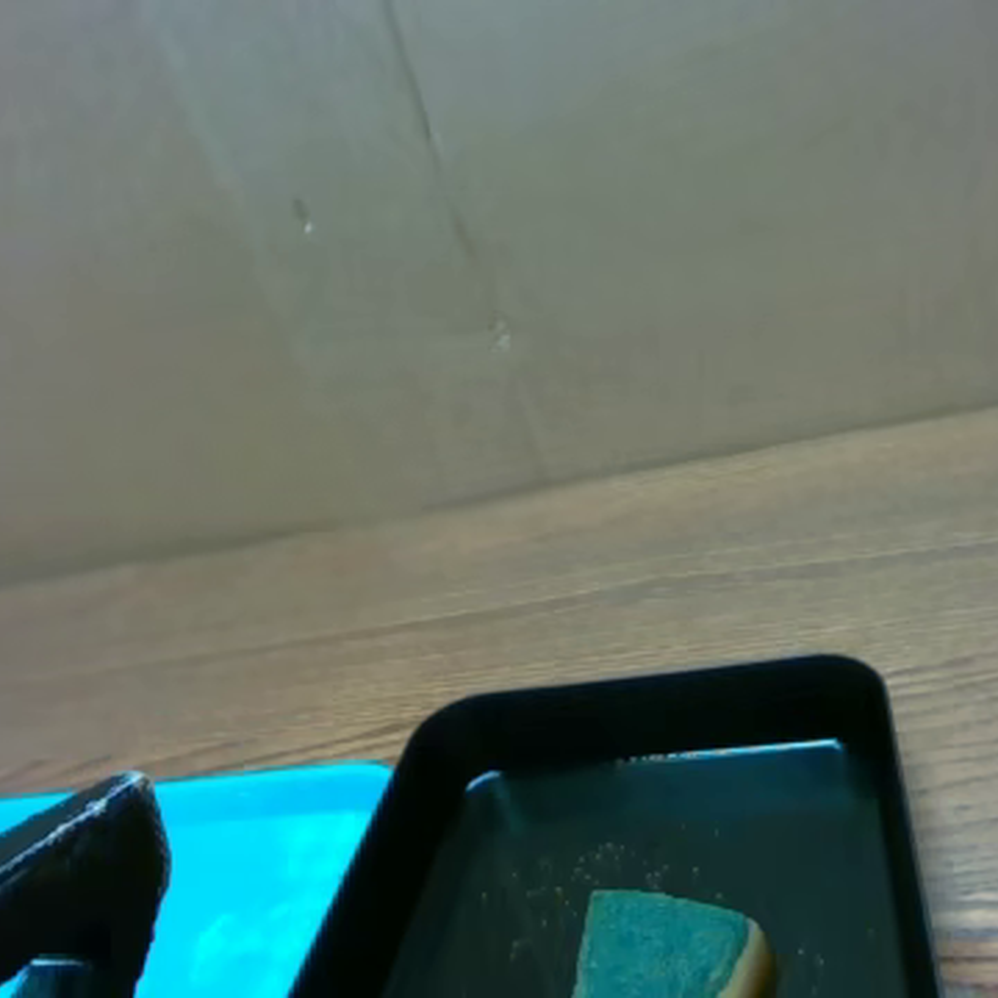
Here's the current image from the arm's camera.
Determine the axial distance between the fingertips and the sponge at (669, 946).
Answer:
11.0 cm
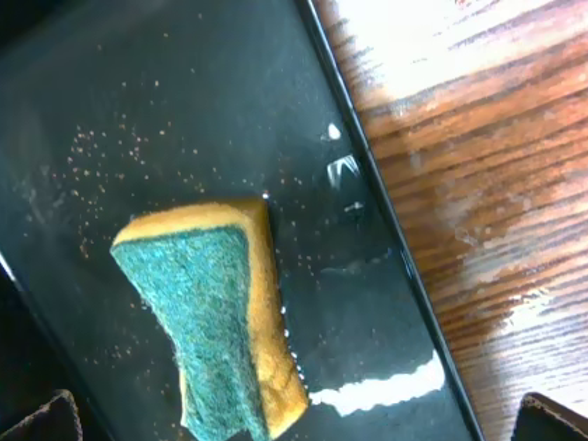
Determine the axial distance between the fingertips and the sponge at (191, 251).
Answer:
6.7 cm
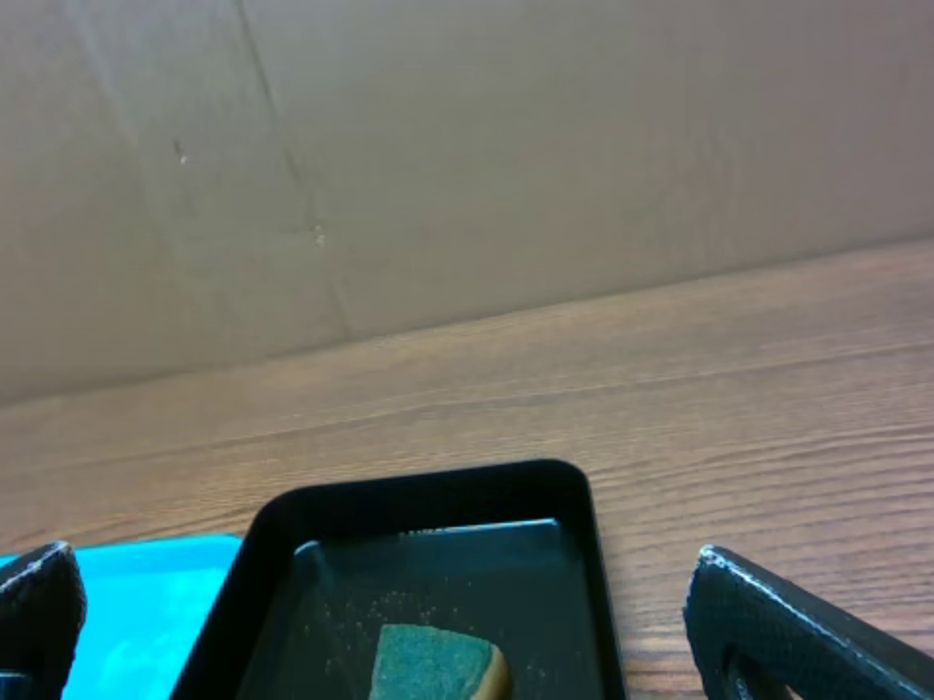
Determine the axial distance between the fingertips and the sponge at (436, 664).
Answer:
11.0 cm
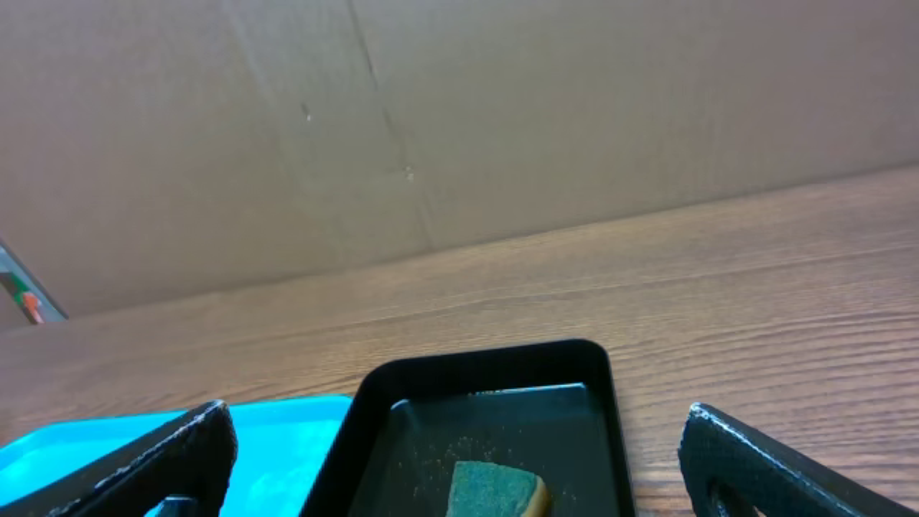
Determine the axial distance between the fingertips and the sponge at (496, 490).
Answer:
11.0 cm
